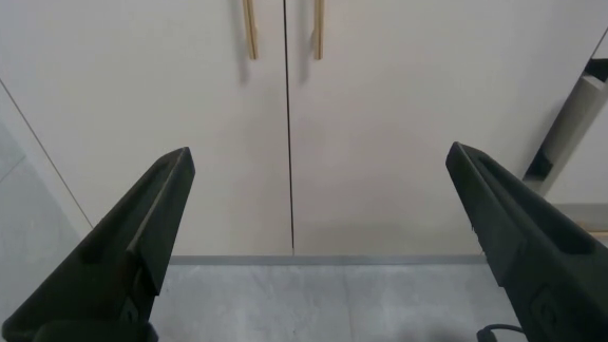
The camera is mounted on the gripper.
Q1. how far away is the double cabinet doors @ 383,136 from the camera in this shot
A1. 52.4 centimeters.

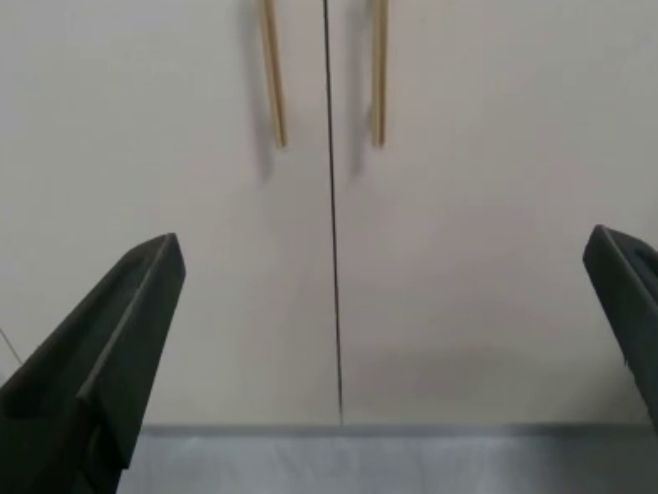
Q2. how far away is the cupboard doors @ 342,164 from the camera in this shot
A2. 47.7 centimeters.

